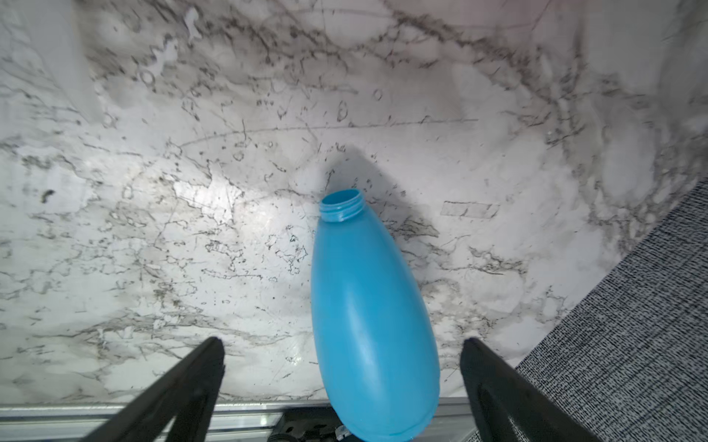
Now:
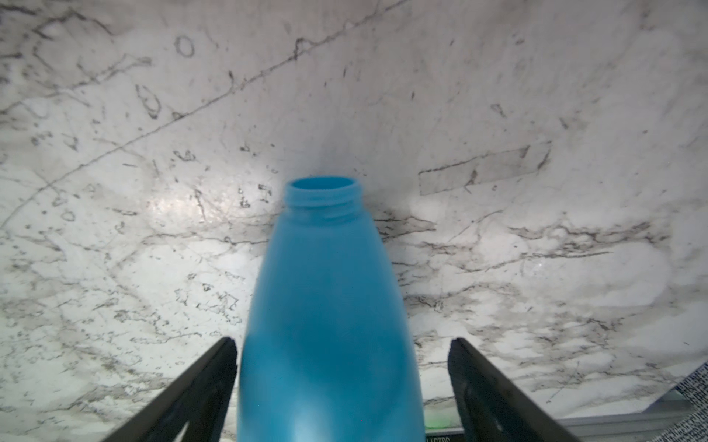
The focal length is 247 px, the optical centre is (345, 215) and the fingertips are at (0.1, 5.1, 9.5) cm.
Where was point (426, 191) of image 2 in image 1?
[443, 212]
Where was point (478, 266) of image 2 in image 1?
[447, 266]
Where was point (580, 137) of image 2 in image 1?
[510, 207]
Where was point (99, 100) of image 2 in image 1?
[316, 98]
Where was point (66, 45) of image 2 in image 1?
[321, 65]
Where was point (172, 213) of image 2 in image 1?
[309, 179]
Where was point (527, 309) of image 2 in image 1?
[459, 303]
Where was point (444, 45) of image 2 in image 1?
[478, 144]
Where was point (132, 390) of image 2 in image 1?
[161, 323]
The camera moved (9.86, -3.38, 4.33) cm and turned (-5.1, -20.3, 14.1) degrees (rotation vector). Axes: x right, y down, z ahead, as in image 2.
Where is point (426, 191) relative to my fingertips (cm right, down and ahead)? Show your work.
In image 1: (443, 212)
Lens distortion: small
Without the rotation = (443, 212) rotated by (5.1, 20.3, -14.1) degrees = (560, 144)
Parallax in x = 560 - 426 = 134 px
Pixels from centre = 560 - 345 = 215 px
Depth = (focal length * move right - pixels from centre * move ahead) / parallax = (247 * 9.86 - 215 * 4.33) / 134 = (2435.42 - 930.95) / 134 = 1504.47 / 134 = 11.2 cm
Right of the camera = (x - centre x) * depth / focal length = (426 - 345) * 11.2 / 247 = 3.7 cm
Down from the camera = (y - centre y) * depth / focal length = (191 - 215) * 11.2 / 247 = -1.1 cm
Offset = (right, down, depth) - fingertips = (3.7, -1.1, 11.2) - (0.1, 5.1, 9.5) = (3.6, -6.2, 1.7) cm
Between the fingers? no
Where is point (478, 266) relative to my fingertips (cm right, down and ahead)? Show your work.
In image 1: (447, 266)
Lens distortion: small
Without the rotation = (447, 266) rotated by (5.1, 20.3, -14.1) degrees = (580, 208)
Parallax in x = 580 - 478 = 102 px
Pixels from centre = 580 - 345 = 235 px
Depth = (focal length * move right - pixels from centre * move ahead) / parallax = (247 * 9.86 - 235 * 4.33) / 102 = (2435.42 - 1017.55) / 102 = 1417.87 / 102 = 13.9 cm
Right of the camera: about 7.5 cm
Down from the camera: about 2.7 cm
Offset = (right, down, depth) - fingertips = (7.5, 2.7, 13.9) - (0.1, 5.1, 9.5) = (7.4, -2.4, 4.4) cm
Between the fingers? no
